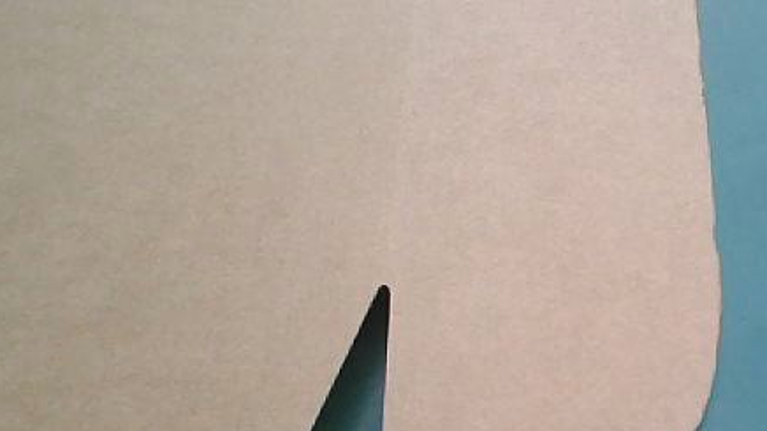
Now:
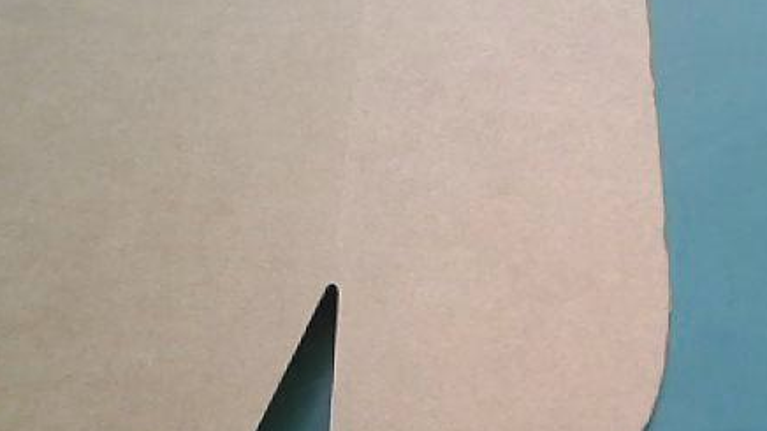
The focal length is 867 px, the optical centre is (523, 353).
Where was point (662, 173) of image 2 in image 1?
[712, 173]
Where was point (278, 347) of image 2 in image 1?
[332, 347]
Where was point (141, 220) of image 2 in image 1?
[198, 223]
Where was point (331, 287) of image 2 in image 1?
[383, 288]
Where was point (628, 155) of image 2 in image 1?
[679, 155]
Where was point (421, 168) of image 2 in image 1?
[471, 169]
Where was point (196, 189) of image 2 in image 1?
[251, 191]
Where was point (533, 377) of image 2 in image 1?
[584, 378]
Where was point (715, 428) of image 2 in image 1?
out of view
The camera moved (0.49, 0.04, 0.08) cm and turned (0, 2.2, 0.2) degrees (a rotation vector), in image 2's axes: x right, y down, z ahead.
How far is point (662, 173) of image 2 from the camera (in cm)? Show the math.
In image 1: (712, 173)
Lens distortion: small
Without the rotation = (712, 173) rotated by (0, -2.2, -0.2) degrees = (677, 174)
Parallax in x = 677 - 662 = 15 px
Pixels from centre = 677 - 523 = 154 px
Depth = (focal length * move right - pixels from centre * move ahead) / parallax = (867 * 0.49 - 154 * 0.08) / 15 = (424.83 - 12.32) / 15 = 412.51 / 15 = 27.5 cm
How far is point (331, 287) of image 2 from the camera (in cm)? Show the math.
In image 1: (383, 288)
Lens distortion: small
Without the rotation = (383, 288) rotated by (0, -2.2, -0.2) degrees = (348, 288)
Parallax in x = 348 - 331 = 17 px
Pixels from centre = 348 - 523 = -175 px
Depth = (focal length * move right - pixels from centre * move ahead) / parallax = (867 * 0.49 - (-175) * 0.08) / 17 = (424.83 - (-14)) / 17 = 438.83 / 17 = 25.8 cm
